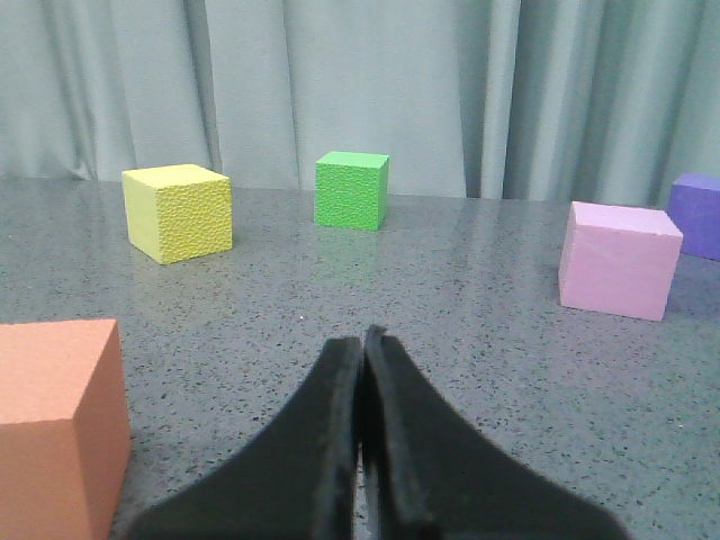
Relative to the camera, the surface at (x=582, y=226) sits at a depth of 0.36 m.
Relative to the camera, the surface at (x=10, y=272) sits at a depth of 0.39 m.
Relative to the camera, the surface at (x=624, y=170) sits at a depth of 0.64 m.
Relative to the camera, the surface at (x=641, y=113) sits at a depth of 0.61 m.
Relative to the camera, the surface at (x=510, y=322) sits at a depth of 0.35 m.
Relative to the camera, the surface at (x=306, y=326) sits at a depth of 0.33 m.
